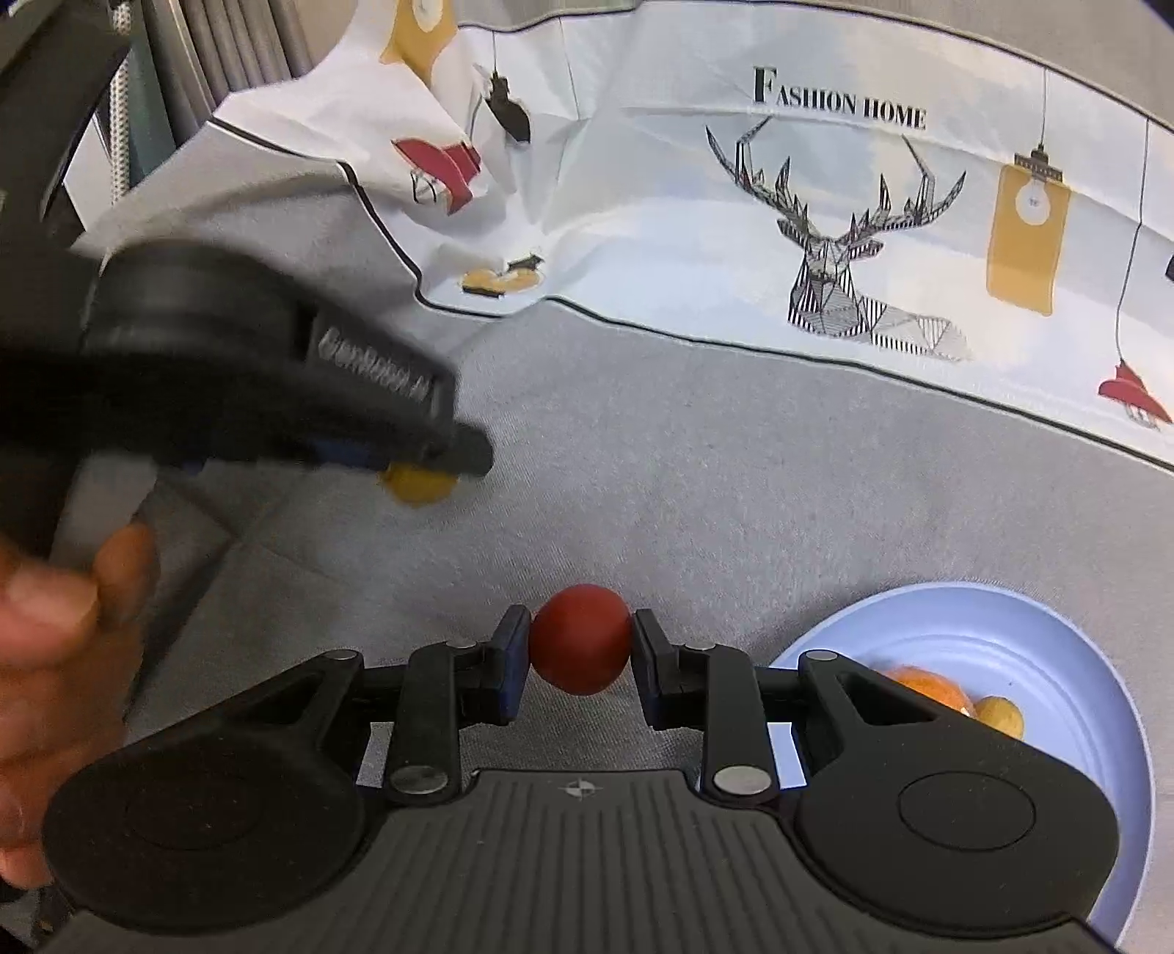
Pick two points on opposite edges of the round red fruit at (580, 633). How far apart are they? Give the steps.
Physical span ≈ 2.9 cm
Edges: (578, 695), (583, 584)
Span in pixels = √((583 - 578)² + (695 - 584)²) = 111 px
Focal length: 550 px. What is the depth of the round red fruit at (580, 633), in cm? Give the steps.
Distance from the camera = focal length × physical span / span in pixels = 550 × 2.9 / 111 = 14.4 cm
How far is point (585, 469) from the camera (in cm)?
25.9
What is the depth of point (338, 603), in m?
0.23
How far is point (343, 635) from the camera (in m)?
0.22
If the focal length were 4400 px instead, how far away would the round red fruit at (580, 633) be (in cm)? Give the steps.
Distance from the camera = focal length × physical span / span in pixels = 4400 × 2.9 / 111 = 115.0 cm
